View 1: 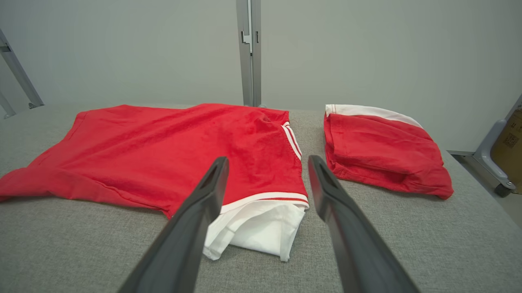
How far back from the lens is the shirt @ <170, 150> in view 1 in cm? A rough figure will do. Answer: 31 cm.
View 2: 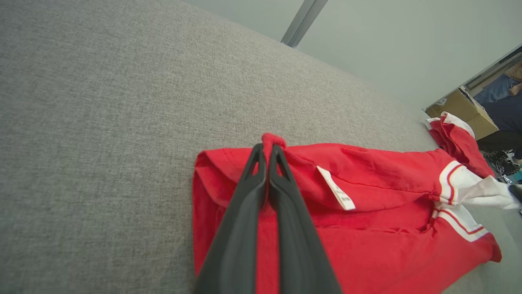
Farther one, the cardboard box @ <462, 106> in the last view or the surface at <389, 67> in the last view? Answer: The cardboard box @ <462, 106> in the last view.
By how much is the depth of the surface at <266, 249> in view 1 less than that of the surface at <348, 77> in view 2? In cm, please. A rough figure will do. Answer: 18 cm.
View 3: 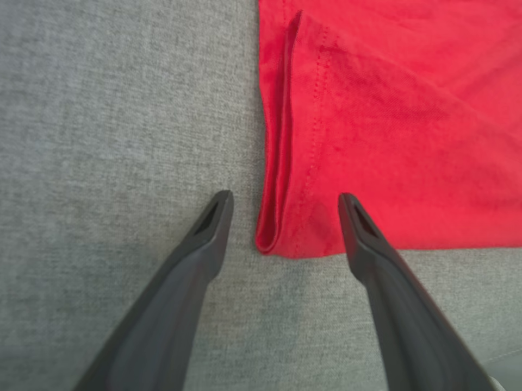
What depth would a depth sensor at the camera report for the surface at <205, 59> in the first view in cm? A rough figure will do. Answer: 71 cm.
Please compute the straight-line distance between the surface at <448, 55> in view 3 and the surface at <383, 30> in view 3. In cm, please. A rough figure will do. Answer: 5 cm.
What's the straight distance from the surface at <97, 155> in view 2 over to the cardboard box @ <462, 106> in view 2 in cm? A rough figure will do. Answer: 137 cm.
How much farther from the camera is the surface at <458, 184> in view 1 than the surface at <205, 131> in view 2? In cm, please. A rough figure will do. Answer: 12 cm.
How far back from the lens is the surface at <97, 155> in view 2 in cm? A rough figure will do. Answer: 11 cm.
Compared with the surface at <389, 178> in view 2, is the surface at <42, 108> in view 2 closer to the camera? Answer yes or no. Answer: Yes.
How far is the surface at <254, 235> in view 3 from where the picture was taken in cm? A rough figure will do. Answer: 11 cm.
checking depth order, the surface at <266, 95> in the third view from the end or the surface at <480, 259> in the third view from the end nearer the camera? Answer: The surface at <480, 259> in the third view from the end.
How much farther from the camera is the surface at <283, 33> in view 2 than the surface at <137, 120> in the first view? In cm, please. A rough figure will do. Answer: 22 cm.
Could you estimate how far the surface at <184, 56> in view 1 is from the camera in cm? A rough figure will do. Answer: 71 cm.
